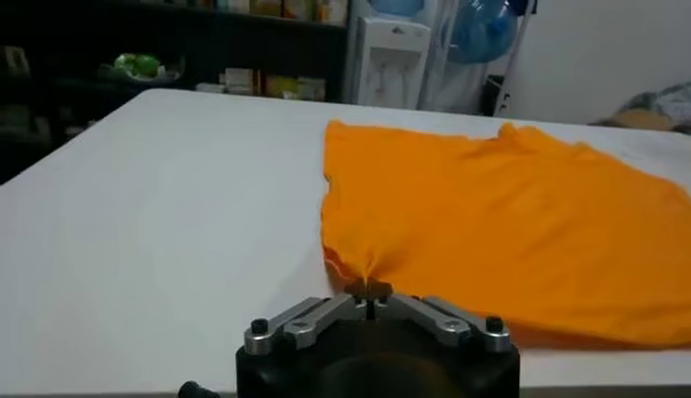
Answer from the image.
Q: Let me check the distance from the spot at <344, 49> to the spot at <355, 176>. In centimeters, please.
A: Roughly 159.8 centimeters.
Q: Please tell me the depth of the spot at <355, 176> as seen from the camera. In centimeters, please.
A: Roughly 45.9 centimeters.
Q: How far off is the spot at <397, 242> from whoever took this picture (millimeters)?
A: Roughly 348 millimeters.
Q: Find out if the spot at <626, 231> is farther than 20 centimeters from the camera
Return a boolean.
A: True
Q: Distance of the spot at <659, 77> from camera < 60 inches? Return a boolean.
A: False
